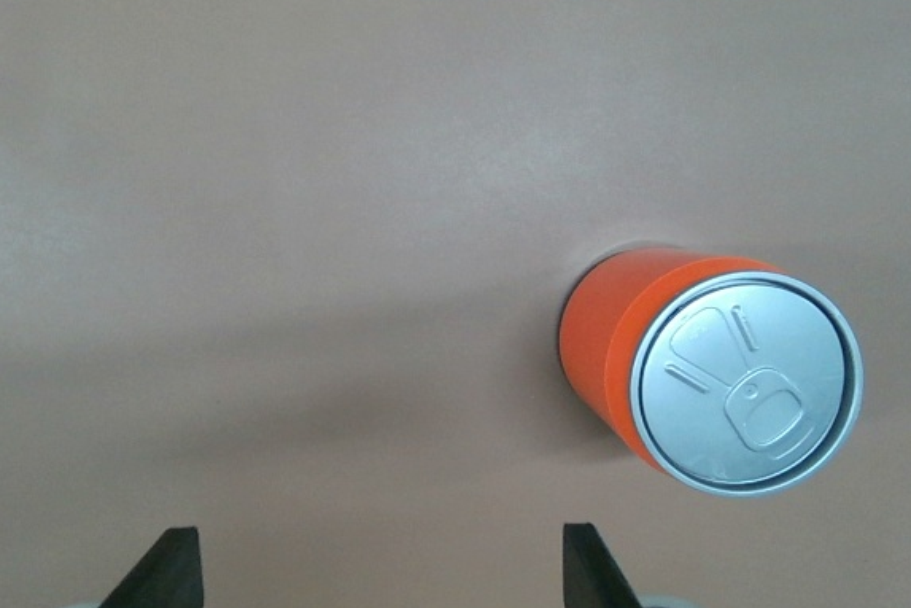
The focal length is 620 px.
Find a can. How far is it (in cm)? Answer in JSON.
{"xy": [722, 366], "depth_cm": 43.2}
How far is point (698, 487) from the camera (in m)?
0.444
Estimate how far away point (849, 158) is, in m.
0.604
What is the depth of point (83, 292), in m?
0.633
